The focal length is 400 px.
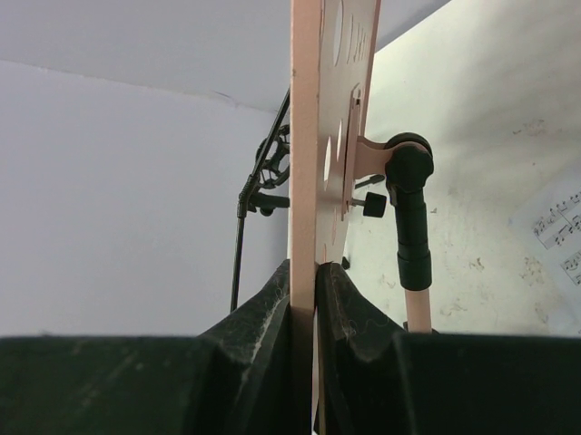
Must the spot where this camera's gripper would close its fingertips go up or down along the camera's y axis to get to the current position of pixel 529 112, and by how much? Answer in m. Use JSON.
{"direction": "up", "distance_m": 0.128}

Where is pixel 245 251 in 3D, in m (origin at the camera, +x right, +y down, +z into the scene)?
(-0.100, 0.077, 0.905)

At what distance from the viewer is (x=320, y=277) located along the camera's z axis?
0.114m

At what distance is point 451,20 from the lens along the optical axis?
1.645 feet

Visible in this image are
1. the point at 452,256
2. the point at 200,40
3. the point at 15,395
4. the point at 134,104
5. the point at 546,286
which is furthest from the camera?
the point at 134,104

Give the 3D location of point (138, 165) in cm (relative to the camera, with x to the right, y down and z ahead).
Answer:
(-30.6, -10.6, 81.8)

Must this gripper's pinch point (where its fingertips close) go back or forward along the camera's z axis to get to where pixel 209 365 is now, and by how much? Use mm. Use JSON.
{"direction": "back", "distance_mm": 108}

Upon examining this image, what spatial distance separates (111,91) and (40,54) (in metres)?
0.126

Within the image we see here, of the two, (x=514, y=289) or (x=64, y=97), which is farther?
(x=64, y=97)

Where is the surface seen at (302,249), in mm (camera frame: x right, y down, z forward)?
(3, 8, 103)

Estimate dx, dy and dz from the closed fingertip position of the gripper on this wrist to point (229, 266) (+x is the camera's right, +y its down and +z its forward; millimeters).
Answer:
(-141, 91, 735)

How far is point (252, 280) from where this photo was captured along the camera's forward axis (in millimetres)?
904

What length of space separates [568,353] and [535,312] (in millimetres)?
418

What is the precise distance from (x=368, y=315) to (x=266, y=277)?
84.2 centimetres

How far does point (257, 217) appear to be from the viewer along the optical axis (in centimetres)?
92.4

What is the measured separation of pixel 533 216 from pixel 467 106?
0.165 m

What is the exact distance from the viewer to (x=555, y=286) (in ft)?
1.182

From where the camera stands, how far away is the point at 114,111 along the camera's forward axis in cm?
80.6

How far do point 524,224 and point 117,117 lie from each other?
0.748 metres

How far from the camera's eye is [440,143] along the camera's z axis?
50.6 centimetres

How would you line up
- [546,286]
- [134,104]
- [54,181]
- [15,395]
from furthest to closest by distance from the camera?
[134,104]
[54,181]
[546,286]
[15,395]

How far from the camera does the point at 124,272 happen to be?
2.600 feet

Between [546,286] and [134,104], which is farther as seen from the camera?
[134,104]

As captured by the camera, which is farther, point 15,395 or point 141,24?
point 141,24

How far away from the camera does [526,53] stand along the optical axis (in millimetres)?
404

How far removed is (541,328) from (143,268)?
0.695 meters

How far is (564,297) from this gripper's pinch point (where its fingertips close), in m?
0.323
